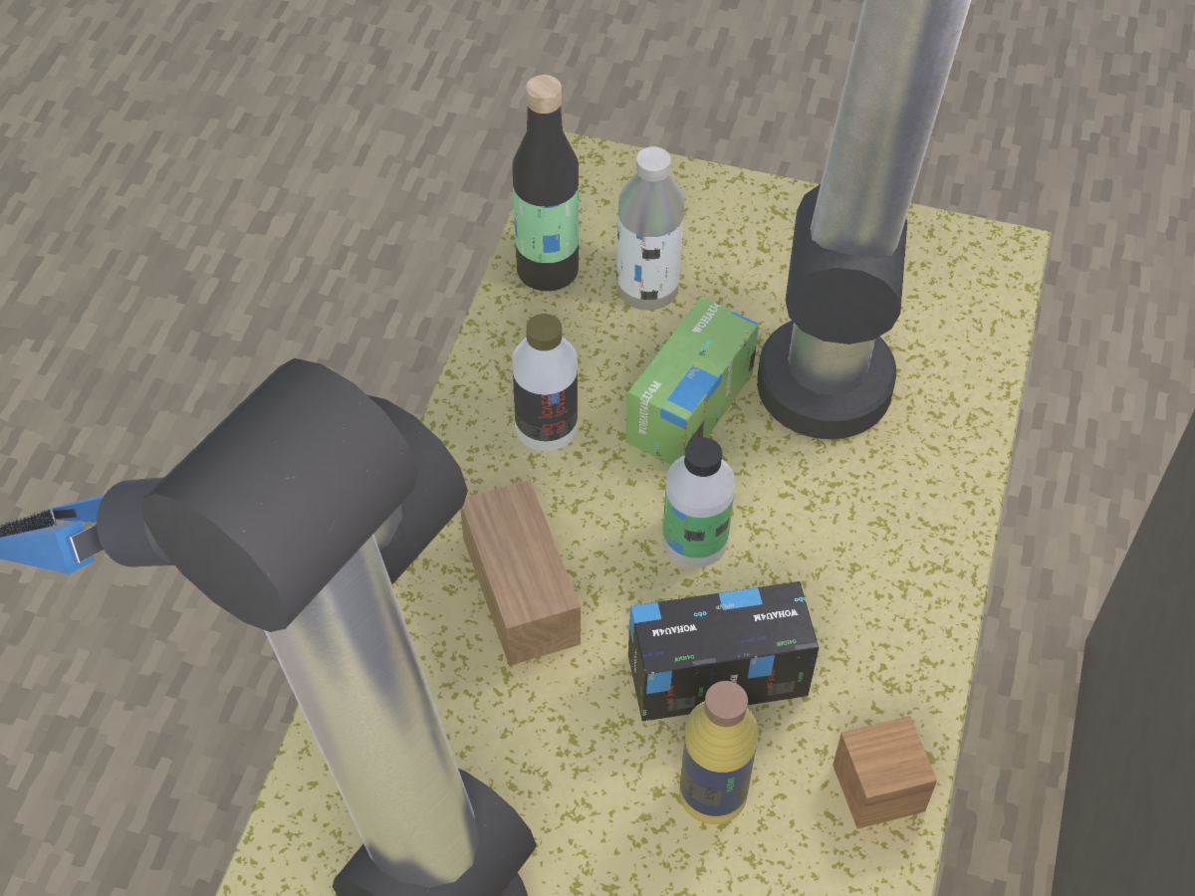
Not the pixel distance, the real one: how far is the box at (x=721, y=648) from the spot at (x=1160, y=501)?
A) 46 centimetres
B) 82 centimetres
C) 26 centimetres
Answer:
B) 82 centimetres
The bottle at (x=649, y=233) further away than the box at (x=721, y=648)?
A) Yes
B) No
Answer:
A) Yes
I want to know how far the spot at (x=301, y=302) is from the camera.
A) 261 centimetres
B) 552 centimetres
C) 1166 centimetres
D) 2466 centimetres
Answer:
A) 261 centimetres
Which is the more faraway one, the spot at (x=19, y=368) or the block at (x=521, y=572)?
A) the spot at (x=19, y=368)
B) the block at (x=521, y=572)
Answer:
A) the spot at (x=19, y=368)
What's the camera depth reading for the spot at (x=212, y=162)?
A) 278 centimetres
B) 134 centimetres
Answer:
A) 278 centimetres
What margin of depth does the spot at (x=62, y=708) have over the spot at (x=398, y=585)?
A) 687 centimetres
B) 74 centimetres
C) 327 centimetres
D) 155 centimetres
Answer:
B) 74 centimetres
